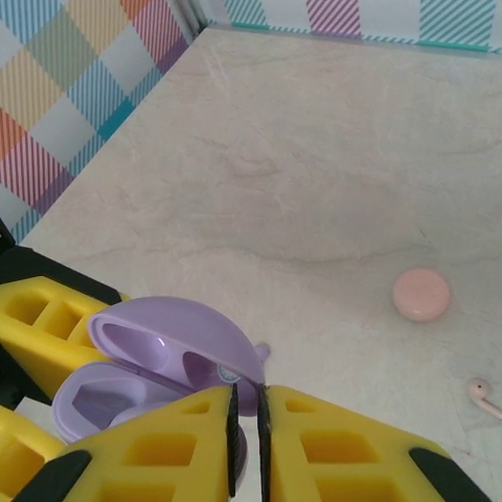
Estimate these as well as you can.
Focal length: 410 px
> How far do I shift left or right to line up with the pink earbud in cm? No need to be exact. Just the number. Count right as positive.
19
